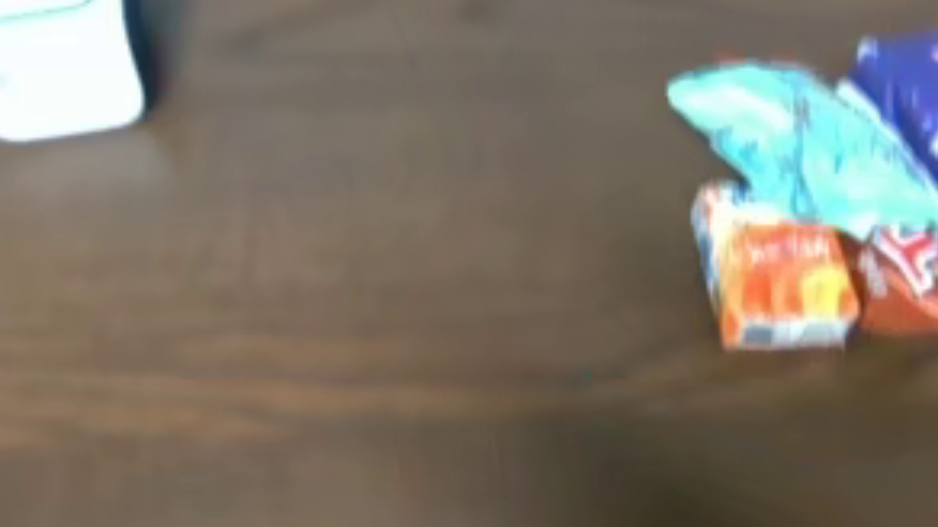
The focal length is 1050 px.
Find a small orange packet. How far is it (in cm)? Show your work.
Pixel: (782, 290)
Endpoints: (707, 281), (841, 248)
Size in pixels = √((841 − 707)² + (281 − 248)²) = 138 px
True size ≈ 5.6 cm
Distance = focal length × true size ÷ size in pixels = 1050 × 5.6 ÷ 138 = 42.6 cm
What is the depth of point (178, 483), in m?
0.440
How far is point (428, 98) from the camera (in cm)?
54.5
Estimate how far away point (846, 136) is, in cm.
41.4
